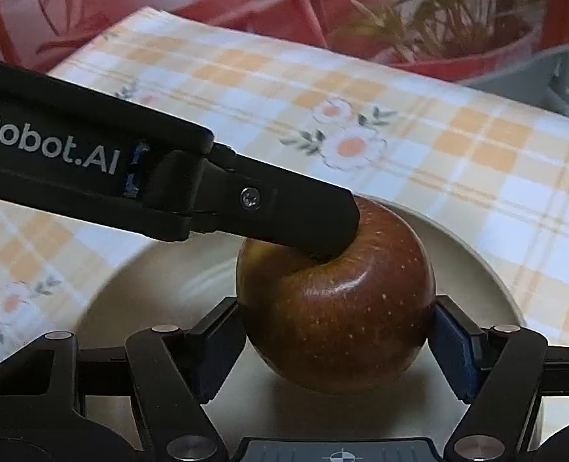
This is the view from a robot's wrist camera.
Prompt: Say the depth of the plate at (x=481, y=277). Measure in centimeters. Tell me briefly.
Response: It's roughly 18.3cm from the lens.

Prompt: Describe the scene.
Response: Black gripper fingers surround a shiny, reddish-brown round fruit over a pale plate. The plate is on a tablecloth with a checked and floral pattern. A potted plant and some red surfaces are visible in the background.

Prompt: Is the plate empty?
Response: No, there is a round, reddish-brown fruit at the plate.

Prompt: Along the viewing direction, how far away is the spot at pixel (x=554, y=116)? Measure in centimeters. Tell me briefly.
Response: The camera is 27.7cm from the spot at pixel (x=554, y=116).

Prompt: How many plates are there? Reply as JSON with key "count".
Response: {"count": 1}

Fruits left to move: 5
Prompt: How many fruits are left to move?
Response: There are 5 fruits left to move.

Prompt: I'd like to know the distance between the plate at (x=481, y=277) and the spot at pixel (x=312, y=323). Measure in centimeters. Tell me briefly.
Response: Best guess: 9.7cm.

